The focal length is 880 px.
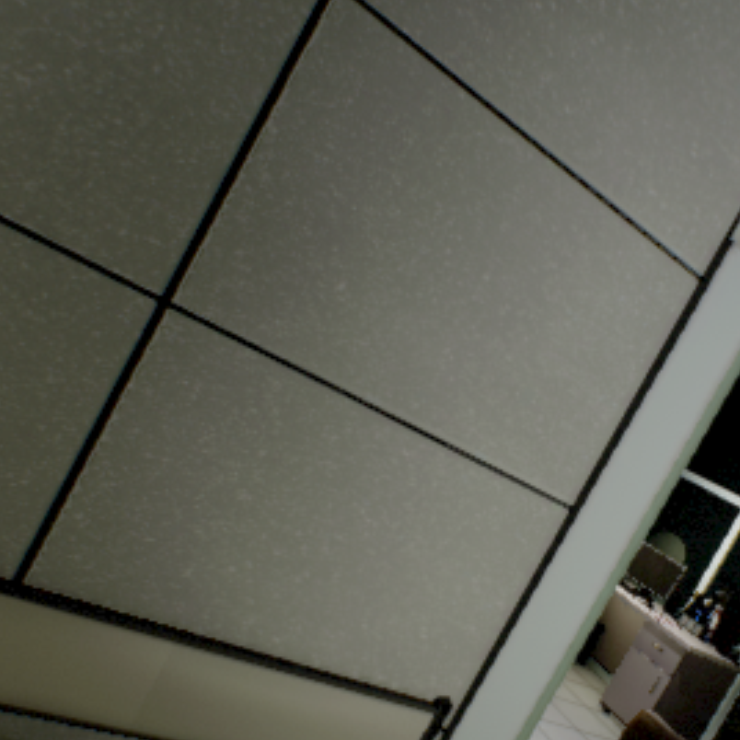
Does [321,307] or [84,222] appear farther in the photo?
[321,307]

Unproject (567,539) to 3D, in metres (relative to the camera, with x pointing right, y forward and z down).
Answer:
(0.37, 1.60, 0.32)

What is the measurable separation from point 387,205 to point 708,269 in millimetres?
642

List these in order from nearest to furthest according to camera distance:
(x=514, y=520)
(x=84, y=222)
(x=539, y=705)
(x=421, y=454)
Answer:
1. (x=84, y=222)
2. (x=421, y=454)
3. (x=514, y=520)
4. (x=539, y=705)

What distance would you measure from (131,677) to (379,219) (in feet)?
2.54

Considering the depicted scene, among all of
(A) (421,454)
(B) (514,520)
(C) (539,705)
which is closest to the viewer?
(A) (421,454)

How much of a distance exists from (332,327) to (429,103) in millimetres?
357

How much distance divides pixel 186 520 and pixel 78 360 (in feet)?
0.92

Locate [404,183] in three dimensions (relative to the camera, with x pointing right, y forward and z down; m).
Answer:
(0.06, 1.36, -0.27)

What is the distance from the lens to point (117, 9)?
119 centimetres

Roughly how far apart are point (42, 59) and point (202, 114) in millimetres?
189

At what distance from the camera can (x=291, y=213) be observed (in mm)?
1315

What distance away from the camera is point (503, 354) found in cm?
149

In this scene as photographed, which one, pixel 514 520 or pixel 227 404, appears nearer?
pixel 227 404

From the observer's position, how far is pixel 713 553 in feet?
23.7

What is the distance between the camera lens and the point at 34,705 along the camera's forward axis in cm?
129

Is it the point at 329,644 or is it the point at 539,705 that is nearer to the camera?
the point at 329,644

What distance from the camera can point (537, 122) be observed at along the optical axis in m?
1.41

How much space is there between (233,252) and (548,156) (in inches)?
20.6

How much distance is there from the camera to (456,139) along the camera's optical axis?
137cm

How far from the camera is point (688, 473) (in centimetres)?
786

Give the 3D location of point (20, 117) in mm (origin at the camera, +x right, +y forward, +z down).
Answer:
(-407, 1182, -295)

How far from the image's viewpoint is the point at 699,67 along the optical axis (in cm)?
149
